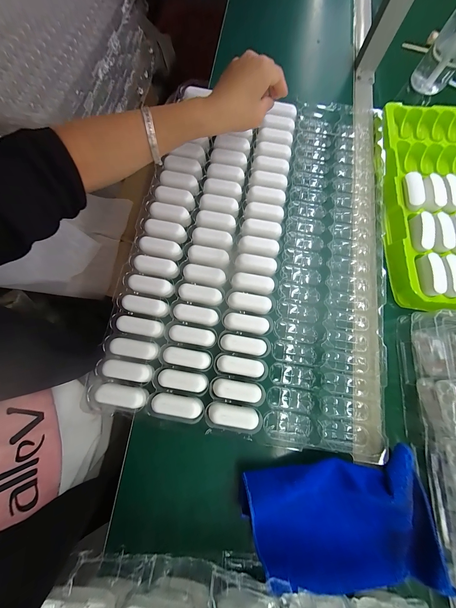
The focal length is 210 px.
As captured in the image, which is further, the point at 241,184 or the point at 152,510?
the point at 241,184

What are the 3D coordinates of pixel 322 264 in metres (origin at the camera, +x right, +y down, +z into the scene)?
(0.156, -0.066, 0.353)

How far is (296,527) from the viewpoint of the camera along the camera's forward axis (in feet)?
0.831

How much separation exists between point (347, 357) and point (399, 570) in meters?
0.241

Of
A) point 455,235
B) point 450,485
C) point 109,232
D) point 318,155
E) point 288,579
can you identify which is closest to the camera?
point 288,579

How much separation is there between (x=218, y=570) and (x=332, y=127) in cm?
67.2

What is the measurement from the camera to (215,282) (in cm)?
31.7

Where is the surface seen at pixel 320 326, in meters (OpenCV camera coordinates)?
(0.142, 0.034, 0.330)

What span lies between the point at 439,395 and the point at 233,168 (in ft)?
1.487

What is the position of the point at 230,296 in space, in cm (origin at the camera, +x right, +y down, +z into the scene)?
(0.3, -1.1, 31.8)

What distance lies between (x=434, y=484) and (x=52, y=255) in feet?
2.833

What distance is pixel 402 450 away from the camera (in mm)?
271

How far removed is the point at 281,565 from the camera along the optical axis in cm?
23.2

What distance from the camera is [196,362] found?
0.287m

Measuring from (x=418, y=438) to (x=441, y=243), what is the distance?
29.3 centimetres

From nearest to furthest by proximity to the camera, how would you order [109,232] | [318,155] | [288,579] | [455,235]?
[288,579] < [455,235] < [318,155] < [109,232]

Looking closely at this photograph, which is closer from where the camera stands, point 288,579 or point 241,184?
point 288,579

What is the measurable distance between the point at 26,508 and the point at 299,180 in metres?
0.547

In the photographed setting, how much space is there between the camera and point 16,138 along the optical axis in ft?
0.739

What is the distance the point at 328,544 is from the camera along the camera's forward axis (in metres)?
0.250

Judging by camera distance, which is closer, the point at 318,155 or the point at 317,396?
the point at 317,396

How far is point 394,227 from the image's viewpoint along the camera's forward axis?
0.366 metres

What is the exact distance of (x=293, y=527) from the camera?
253 millimetres
